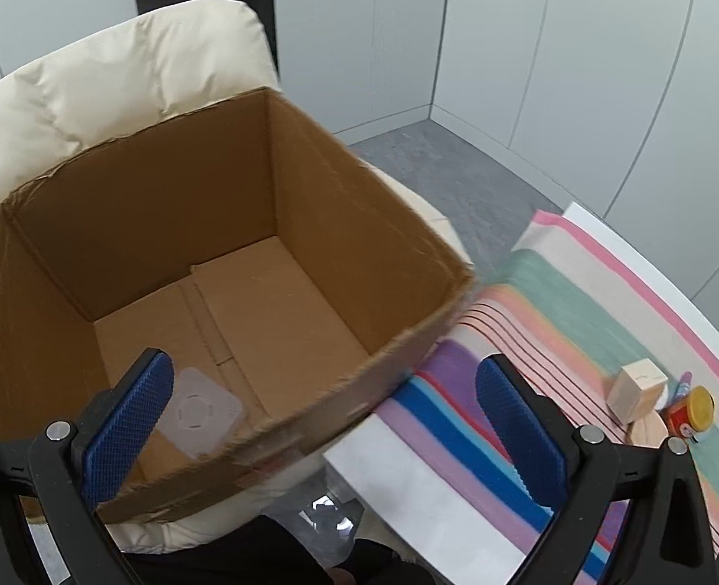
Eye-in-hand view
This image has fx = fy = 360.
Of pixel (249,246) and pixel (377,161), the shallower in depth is pixel (249,246).
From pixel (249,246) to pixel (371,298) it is 8.3 inches.
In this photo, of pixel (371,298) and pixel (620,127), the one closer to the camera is pixel (371,298).
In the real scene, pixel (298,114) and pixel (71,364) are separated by 13.0 inches, point to point.
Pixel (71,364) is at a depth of 10.8 inches.
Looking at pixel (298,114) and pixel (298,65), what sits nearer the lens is pixel (298,114).
